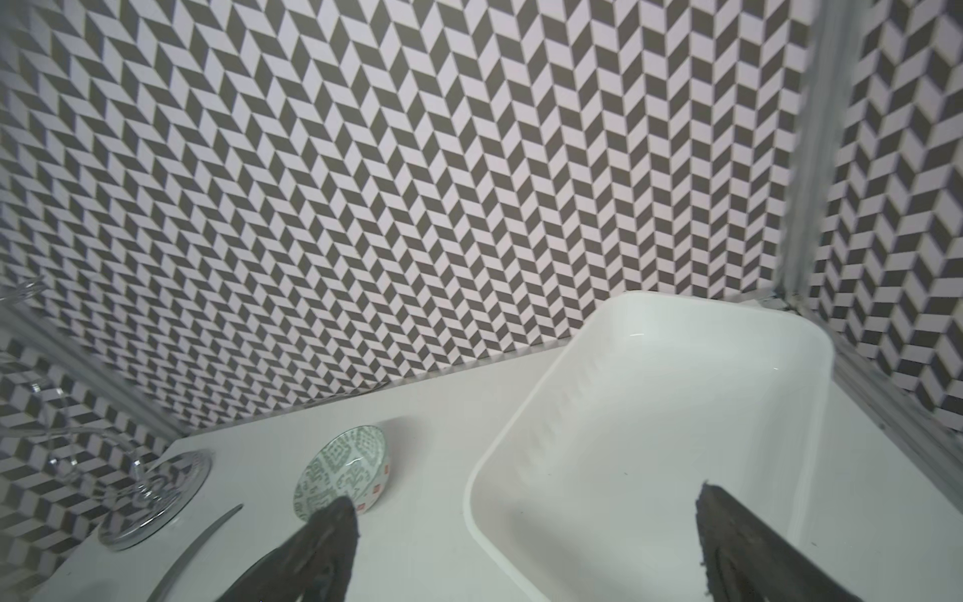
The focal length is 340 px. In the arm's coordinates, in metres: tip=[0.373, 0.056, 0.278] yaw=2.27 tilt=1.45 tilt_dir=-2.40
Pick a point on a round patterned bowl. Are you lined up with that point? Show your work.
Round patterned bowl: at (346, 469)
Spot straight below the gripper: below the image
Gap right in the image ~ -0.295 m
Gap up in the image ~ 0.207 m
Image right, in the arm's axes = (cos(yaw), sin(yaw)) = (cos(2.27), sin(2.27)) = (-0.644, 0.765)
Image up, in the arm's axes = (-sin(yaw), cos(yaw)) = (-0.765, -0.644)
Move = gap right * image right + gap up * image up = -0.295 * (-0.644, 0.765) + 0.207 * (-0.765, -0.644) = (0.032, -0.359) m
Target = tip + move = (0.373, 0.056) + (0.032, -0.359) = (0.405, -0.303) m
Distance to move = sqrt(0.032**2 + (-0.359)**2) = 0.360 m
Lined up (within 0.02 m)? 0.360 >= 0.02, so no
